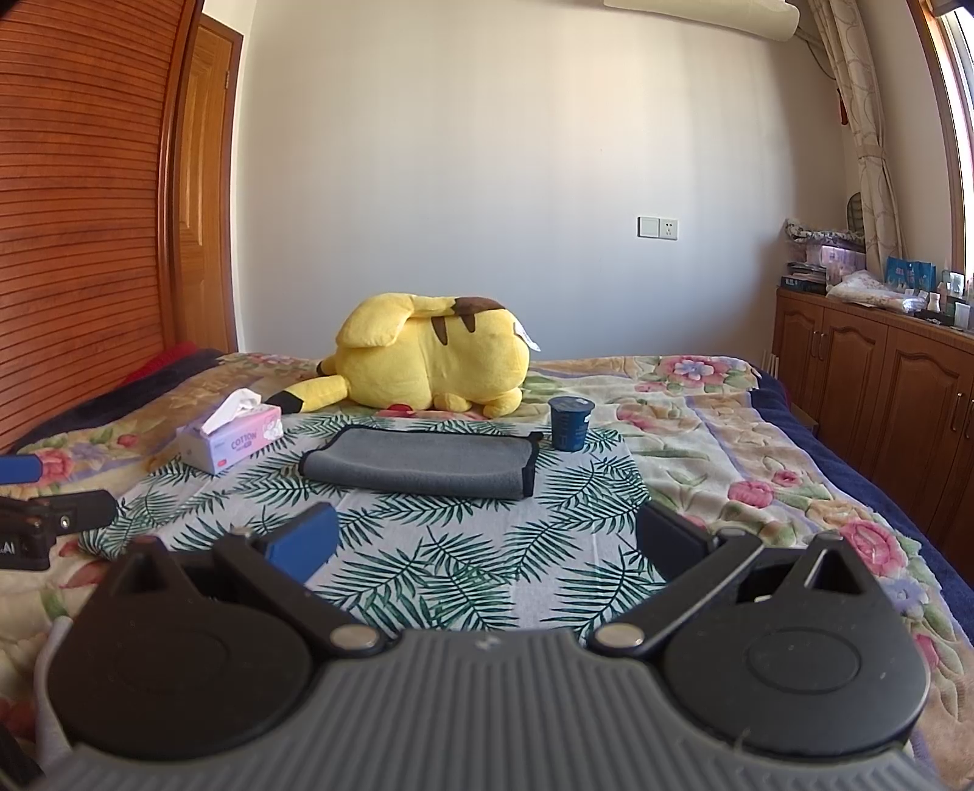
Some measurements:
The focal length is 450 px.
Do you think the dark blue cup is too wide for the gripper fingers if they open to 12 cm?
No.

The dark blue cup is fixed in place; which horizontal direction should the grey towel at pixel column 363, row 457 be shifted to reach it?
Right.

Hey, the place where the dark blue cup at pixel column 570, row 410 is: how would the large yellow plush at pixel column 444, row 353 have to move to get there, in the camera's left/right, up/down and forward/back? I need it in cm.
Right by 19.4 cm / down by 10.1 cm / back by 21.0 cm.

